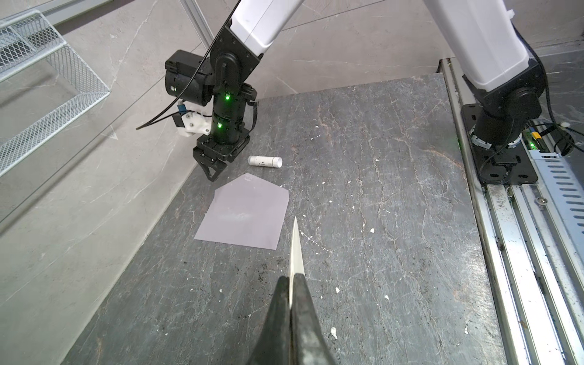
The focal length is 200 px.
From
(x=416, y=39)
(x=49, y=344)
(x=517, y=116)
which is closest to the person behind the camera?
(x=517, y=116)

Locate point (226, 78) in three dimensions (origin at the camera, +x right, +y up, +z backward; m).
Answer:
(-0.096, 0.130, -0.302)

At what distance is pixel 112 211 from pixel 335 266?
0.539m

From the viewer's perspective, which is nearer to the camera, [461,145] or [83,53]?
[461,145]

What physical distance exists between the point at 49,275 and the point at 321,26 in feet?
2.836

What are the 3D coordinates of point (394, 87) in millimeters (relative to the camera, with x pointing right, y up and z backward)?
(295, 228, -585)

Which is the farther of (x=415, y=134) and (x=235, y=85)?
(x=415, y=134)

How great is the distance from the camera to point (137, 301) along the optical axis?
1.414 ft

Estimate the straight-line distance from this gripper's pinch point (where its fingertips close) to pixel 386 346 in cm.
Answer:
26.9

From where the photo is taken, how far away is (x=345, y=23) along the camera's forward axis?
23.54 inches

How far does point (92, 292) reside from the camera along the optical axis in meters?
0.466

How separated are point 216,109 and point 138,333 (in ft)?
1.386

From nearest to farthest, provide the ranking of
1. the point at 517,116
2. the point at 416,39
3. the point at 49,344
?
1. the point at 517,116
2. the point at 49,344
3. the point at 416,39

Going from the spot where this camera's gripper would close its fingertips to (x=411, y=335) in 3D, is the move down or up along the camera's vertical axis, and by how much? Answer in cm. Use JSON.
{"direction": "down", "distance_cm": 14.8}

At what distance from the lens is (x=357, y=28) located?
597 millimetres

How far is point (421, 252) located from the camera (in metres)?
0.319

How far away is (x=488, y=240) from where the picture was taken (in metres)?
0.300

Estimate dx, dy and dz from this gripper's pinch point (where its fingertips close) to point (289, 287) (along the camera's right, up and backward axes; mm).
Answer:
(0, 4, 4)

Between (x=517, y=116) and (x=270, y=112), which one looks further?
(x=270, y=112)

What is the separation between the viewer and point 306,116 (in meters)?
0.639

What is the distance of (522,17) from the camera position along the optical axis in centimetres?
48.3

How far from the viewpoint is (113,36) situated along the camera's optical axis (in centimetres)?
49.8

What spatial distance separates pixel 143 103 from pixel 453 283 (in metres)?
0.762

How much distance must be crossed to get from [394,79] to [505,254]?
1.592 ft

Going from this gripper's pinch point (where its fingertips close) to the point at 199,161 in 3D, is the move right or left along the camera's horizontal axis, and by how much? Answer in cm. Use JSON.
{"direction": "left", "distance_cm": 18.2}

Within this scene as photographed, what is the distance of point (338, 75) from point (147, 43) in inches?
23.14

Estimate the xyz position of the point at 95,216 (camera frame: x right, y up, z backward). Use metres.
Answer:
(-0.453, -0.095, -0.472)
